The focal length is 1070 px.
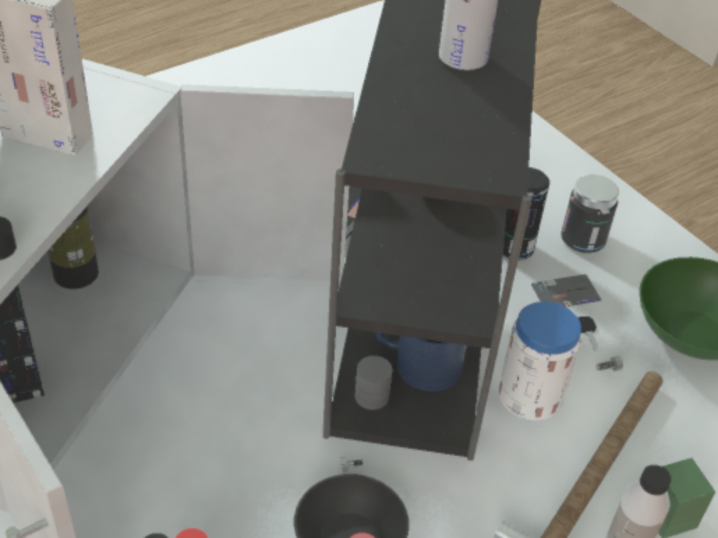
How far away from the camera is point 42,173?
45.11 inches

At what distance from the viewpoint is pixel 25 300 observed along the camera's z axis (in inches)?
55.47

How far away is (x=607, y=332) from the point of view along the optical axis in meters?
1.445

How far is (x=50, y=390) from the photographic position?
1.303m

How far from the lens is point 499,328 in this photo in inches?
43.97

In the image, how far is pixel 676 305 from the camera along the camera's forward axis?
1.480 metres

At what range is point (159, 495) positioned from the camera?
122.2 centimetres

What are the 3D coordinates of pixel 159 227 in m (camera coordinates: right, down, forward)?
(-0.264, -0.054, 1.428)

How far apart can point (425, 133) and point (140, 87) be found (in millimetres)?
391

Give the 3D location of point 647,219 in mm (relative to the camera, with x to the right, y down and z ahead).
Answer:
(435, -75, 1618)

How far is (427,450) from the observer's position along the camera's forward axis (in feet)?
4.221

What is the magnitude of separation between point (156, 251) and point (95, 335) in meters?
0.154

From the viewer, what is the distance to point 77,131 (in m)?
1.159

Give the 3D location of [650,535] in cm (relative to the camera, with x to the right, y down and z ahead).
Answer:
(31.4, 28.7, 114.6)
